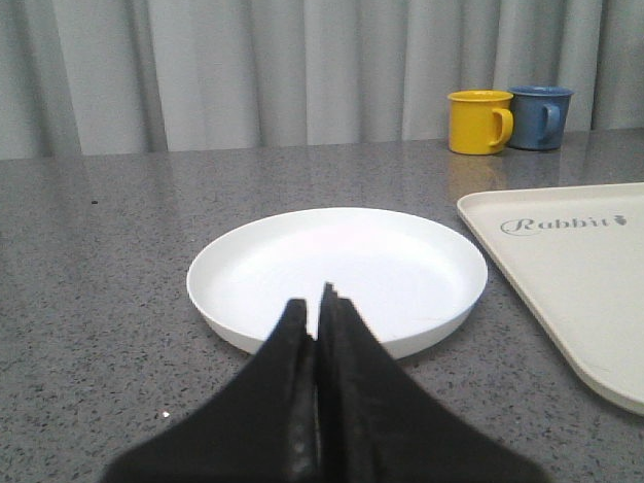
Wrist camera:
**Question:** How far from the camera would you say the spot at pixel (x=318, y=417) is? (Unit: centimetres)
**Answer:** 10.2

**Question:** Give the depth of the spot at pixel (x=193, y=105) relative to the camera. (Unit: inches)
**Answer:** 26.6

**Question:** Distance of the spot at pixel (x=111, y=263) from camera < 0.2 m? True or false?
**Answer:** false

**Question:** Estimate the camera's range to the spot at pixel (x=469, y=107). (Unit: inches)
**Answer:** 23.8

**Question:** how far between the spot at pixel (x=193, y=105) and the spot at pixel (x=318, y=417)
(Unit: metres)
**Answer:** 0.638

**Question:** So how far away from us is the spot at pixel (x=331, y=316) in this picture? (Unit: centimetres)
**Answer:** 11.0

